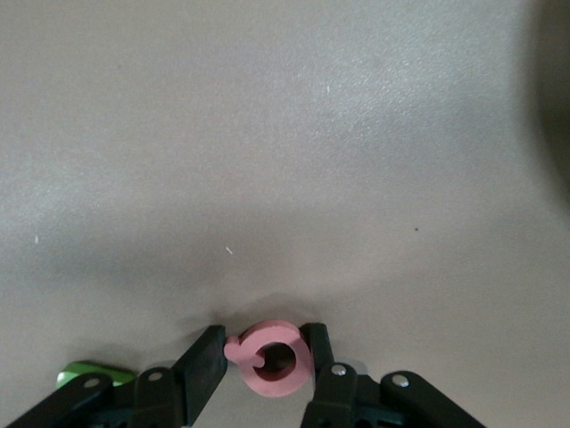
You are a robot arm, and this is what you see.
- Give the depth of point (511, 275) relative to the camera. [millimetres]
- Approximately 157 mm
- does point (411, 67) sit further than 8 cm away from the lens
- Yes
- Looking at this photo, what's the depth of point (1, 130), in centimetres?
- Approximately 13.9 cm
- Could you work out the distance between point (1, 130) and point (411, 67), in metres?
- Approximately 0.170 m
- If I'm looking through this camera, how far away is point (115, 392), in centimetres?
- Approximately 10.6 cm
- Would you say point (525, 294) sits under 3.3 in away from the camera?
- No
